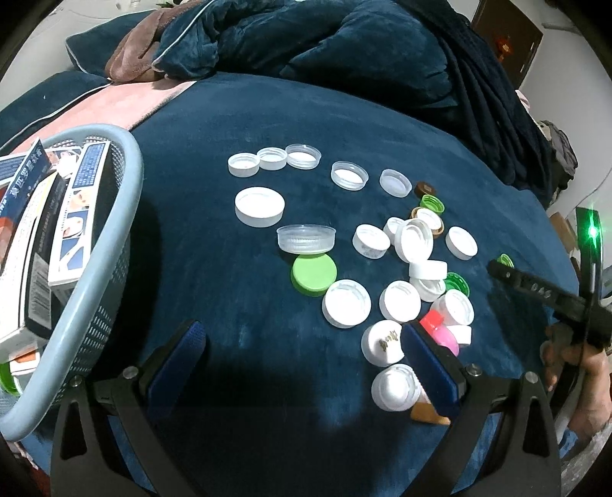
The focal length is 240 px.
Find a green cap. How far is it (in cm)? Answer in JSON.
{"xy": [313, 273], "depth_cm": 15.2}
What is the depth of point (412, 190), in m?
0.271
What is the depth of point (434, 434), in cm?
10.5
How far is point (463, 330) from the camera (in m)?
0.130
